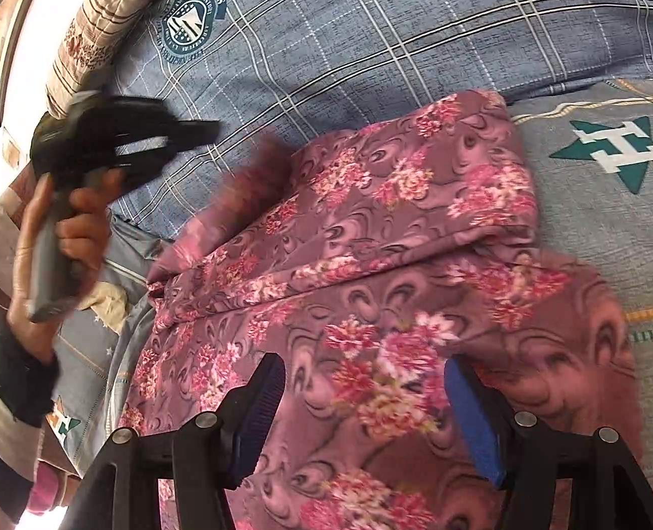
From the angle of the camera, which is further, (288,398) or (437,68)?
(437,68)

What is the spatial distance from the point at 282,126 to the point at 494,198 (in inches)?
11.96

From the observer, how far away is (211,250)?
0.354 m

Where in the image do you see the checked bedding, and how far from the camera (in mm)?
(405,23), 242 mm

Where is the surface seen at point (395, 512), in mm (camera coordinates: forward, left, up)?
(89, -24, -96)

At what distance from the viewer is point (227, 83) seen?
354 millimetres

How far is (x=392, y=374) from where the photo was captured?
0.413 feet

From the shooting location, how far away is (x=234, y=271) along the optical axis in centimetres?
27.9

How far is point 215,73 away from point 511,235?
1.390ft

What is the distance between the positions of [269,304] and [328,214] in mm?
90

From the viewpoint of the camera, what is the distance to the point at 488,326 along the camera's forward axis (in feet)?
0.342

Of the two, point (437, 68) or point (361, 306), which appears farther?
point (437, 68)

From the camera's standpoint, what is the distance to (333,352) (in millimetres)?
145

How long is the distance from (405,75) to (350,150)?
106 mm

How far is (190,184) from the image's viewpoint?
473 millimetres

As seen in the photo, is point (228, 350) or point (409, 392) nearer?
point (409, 392)

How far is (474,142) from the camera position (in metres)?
0.170

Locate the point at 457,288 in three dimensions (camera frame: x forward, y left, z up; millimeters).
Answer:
(126, -57, -10)
